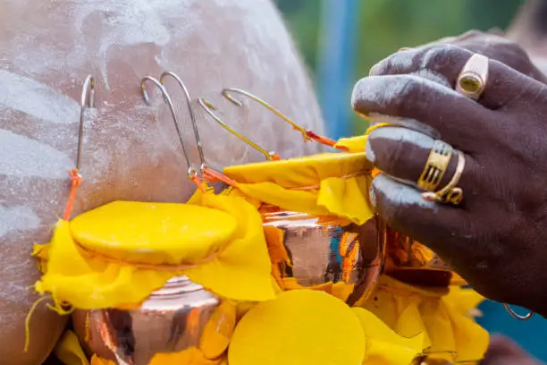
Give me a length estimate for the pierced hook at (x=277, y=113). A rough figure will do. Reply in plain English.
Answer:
Around 46mm long.
